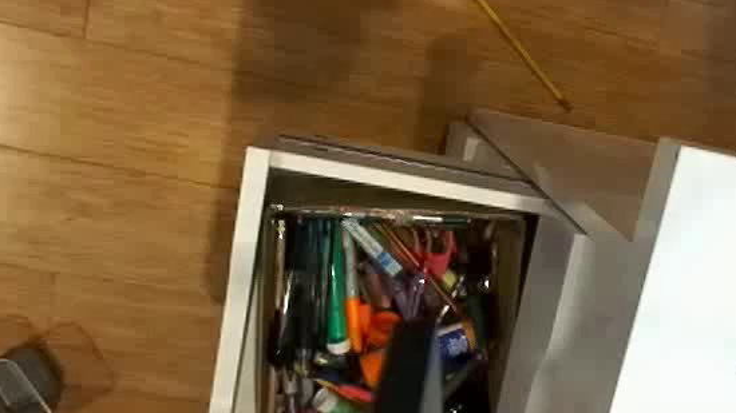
the depth at the pencil @ (x=519, y=50)? (in metres) Roughly is fine.
1.24
Estimate the distance from the camera to the surface at (x=357, y=389). (in metres) Roughly is fine.
0.85
Distance from the pencil @ (x=519, y=50) to the open drawer @ (x=242, y=308)? (in metres) Roughly is fine.
0.61
How far off is the open drawer @ (x=242, y=308) from whoever took this picture? (in metres) Roughly is fine.
0.78
How much more distant from the viewpoint is the surface at (x=328, y=46) than the surface at (x=565, y=253)? (in metres) Roughly is fine.
0.58
Determine the additional camera distance of the surface at (x=47, y=141) over the surface at (x=285, y=259). (in metres) Roughly is fine.
0.42
